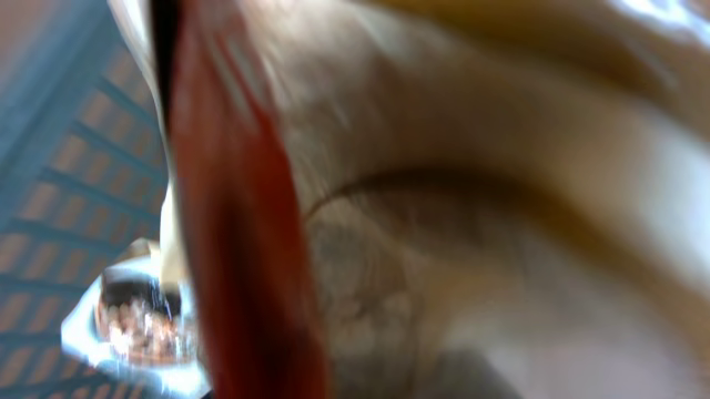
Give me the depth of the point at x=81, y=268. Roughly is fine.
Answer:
28 cm
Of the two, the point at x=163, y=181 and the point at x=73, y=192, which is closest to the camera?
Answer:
the point at x=73, y=192
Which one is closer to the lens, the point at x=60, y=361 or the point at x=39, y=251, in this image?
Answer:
the point at x=39, y=251
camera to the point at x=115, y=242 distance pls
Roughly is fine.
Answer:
31 cm
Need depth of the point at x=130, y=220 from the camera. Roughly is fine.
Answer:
31 cm
